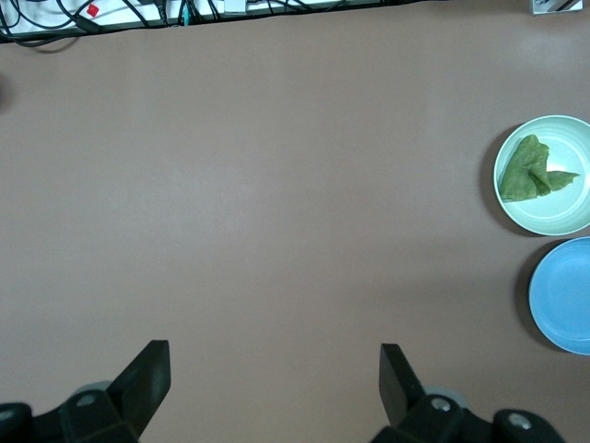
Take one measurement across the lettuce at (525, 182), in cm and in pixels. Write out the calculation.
Actual span ≈ 9.0 cm
Endpoints: (508, 202), (547, 160)
Span in pixels = sqrt((547 - 508)^2 + (202 - 160)^2) = 57 px
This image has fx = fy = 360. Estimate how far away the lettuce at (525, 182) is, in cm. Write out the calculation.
Depth = focal length * actual span / span in pixels = 360 * 9.0 / 57 = 56.8 cm
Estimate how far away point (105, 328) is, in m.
0.642
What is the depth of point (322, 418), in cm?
63.1
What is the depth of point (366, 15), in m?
0.619
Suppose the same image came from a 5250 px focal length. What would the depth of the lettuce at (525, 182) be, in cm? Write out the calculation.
Depth = focal length * actual span / span in pixels = 5250 * 9.0 / 57 = 828.9 cm
